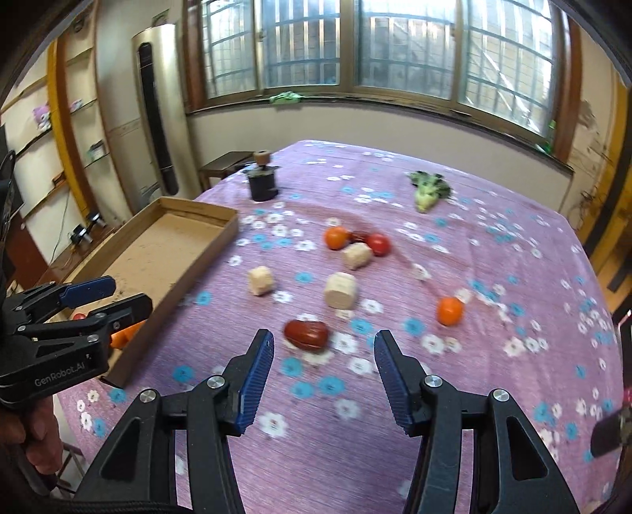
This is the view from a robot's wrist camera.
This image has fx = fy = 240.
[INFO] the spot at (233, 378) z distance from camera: 7.9 centimeters
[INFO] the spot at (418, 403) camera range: 6.8 centimeters
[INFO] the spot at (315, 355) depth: 22.5 centimeters
